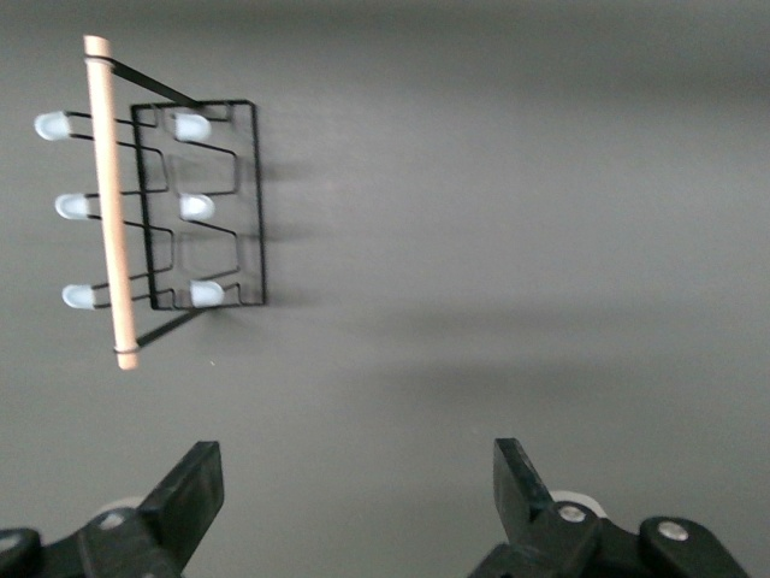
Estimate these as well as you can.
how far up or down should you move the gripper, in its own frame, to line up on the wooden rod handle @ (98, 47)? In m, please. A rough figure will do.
0.23 m up.
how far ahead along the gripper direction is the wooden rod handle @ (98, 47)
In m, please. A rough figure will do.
0.20 m.
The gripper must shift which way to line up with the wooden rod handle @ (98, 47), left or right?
Left.
